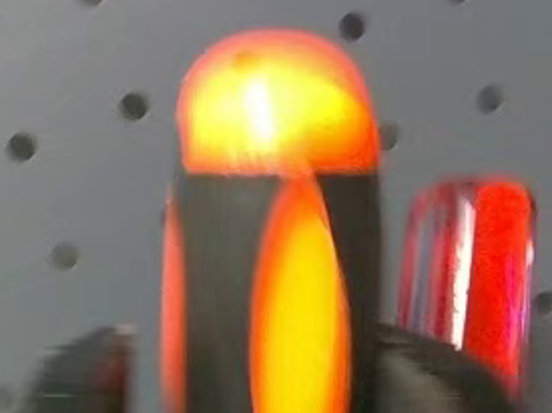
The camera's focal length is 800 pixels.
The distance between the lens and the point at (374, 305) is 0.089 metres.
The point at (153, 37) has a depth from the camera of 0.171 metres.
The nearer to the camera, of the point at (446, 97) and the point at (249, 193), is the point at (249, 193).
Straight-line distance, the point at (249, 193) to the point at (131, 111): 0.093 metres.
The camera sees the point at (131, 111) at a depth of 0.172 metres.
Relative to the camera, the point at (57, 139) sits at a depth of 0.170 metres.
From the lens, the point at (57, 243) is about 0.173 metres away.
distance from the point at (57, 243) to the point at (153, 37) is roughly 0.050 metres
